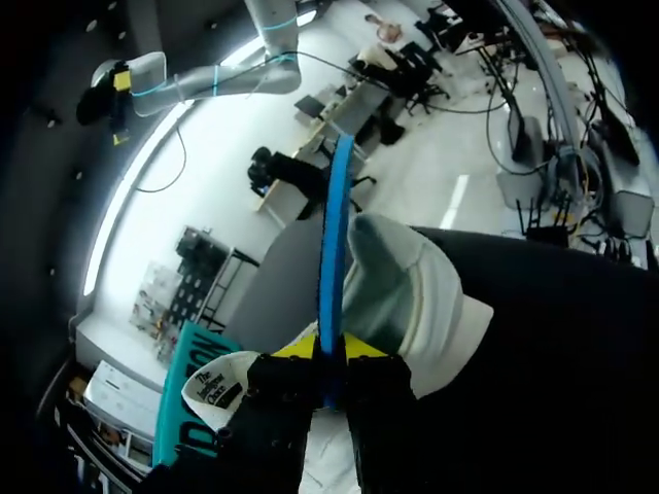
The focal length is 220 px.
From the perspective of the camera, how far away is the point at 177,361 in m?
0.291

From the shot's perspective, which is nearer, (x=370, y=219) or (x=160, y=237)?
(x=370, y=219)

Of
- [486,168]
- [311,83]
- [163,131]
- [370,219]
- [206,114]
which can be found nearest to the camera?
[370,219]

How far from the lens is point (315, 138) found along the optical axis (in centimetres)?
238.5

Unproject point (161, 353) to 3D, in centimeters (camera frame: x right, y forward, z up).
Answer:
(-261.4, 232.4, -155.6)

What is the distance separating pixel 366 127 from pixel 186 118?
2.934 meters

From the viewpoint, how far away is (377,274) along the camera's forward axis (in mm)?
134

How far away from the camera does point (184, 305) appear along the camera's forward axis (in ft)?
7.249

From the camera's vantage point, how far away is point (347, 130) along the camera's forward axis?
3.187m

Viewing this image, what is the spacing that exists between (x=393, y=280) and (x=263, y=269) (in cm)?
62.1

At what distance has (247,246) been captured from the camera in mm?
2873

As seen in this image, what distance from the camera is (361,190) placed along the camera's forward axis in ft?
7.335

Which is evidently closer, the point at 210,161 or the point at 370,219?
the point at 370,219

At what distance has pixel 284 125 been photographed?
2.799 meters

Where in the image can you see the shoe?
(412, 298)

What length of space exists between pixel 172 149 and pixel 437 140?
328.9cm

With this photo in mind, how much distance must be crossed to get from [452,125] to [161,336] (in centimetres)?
457.4

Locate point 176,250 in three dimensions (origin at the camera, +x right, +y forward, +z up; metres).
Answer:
(-1.872, 2.170, 0.026)

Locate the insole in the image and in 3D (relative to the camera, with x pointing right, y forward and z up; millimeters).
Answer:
[333,227], at (1, 90, 10)
